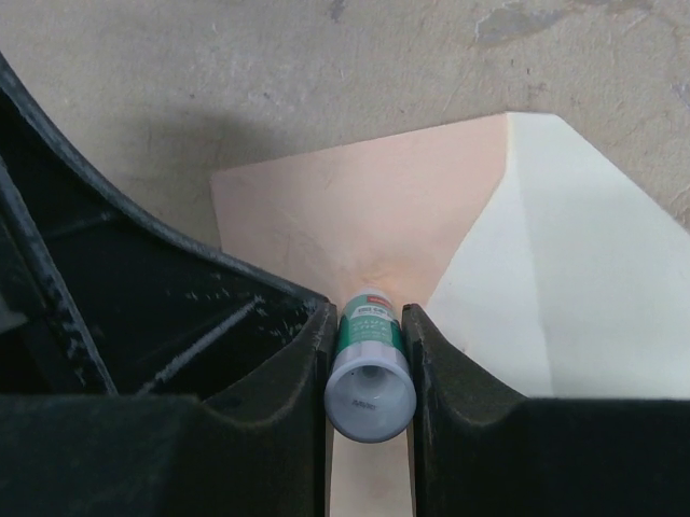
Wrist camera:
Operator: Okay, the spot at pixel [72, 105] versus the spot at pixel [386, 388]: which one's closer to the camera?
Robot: The spot at pixel [386, 388].
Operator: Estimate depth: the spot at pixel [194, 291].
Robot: 12.8 centimetres.
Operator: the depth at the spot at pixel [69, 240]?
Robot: 10.4 centimetres.
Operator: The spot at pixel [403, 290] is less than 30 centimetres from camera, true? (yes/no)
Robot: Yes.
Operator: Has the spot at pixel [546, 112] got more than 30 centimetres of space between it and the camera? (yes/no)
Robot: No.
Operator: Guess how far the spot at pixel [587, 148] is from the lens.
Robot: 16.5 centimetres.
